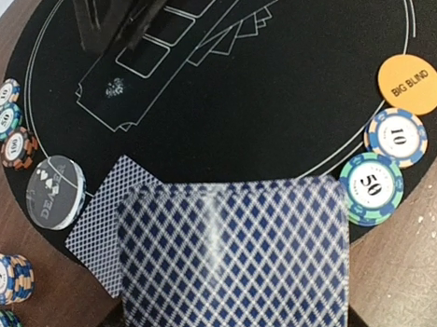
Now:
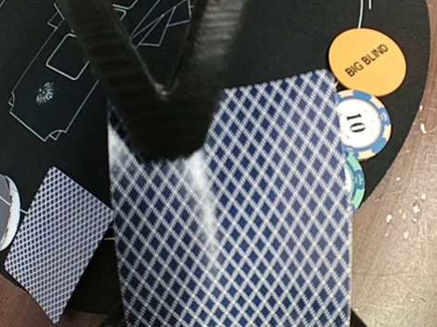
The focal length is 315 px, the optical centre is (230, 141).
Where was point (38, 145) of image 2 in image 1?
[107, 135]
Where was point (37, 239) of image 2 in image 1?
[103, 220]
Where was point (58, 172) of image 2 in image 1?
[129, 160]
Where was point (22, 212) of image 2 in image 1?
[88, 195]
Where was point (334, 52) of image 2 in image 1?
[383, 74]
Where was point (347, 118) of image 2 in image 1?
[392, 132]
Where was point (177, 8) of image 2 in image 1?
[244, 22]
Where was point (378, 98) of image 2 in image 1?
[418, 116]
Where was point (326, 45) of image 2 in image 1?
[376, 67]
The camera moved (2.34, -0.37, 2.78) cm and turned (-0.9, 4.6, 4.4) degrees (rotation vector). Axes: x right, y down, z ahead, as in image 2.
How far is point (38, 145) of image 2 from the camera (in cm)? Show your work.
In image 1: (107, 135)
Lens distortion: too large to triangulate
Estimated depth ≈ 19.9 cm
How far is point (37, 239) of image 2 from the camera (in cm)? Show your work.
In image 1: (103, 220)
Lens distortion: too large to triangulate
Estimated depth ≈ 17.3 cm
